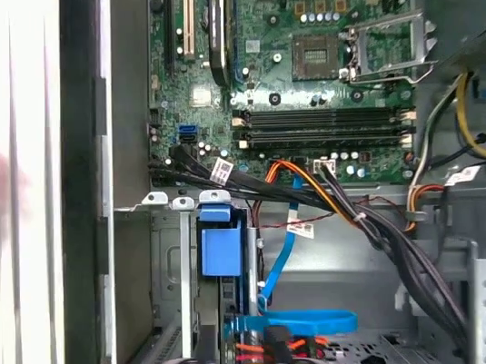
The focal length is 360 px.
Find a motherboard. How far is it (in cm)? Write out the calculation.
Pixel: (257, 82)
Opposite edges: (151, 83), (411, 83)
Apparent span = 411 - 151 = 260 px
Actual span ≈ 23.9 cm
Depth = focal length * actual span / apparent span = 360 * 23.9 / 260 = 33.1 cm
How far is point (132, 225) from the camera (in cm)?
29.7
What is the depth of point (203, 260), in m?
0.201
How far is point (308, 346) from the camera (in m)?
0.205
